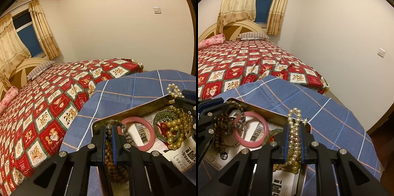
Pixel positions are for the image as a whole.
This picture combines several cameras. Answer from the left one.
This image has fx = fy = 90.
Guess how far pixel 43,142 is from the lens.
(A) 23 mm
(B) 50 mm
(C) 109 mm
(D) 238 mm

(D) 238 mm

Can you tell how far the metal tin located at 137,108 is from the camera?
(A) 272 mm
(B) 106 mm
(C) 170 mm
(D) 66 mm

(C) 170 mm

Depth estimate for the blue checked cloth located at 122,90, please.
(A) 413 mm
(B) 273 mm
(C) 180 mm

(B) 273 mm

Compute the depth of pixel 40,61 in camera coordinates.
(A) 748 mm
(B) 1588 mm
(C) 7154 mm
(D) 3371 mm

(B) 1588 mm

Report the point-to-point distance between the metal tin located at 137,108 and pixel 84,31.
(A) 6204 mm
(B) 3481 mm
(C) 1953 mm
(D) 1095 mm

(C) 1953 mm

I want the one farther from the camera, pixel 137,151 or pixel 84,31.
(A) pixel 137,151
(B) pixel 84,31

(B) pixel 84,31

